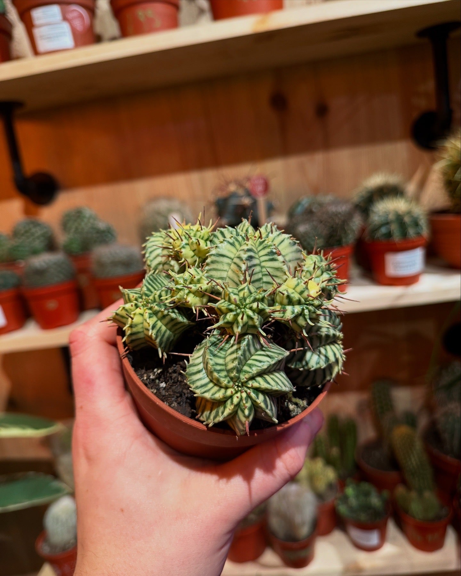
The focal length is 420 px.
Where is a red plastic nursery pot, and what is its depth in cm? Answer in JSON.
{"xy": [191, 428], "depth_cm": 20.3}
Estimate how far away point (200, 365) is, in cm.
19.3
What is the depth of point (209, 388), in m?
0.187
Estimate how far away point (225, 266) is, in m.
0.200
